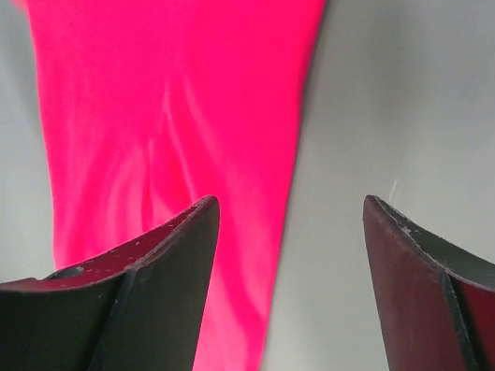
Measured along the approach axis, the fingertips are short of the red cloth at (175,32) by 4.5 in.
Taken left-right from the claw, the red cloth at (175,32) is located 2.7 in to the left.
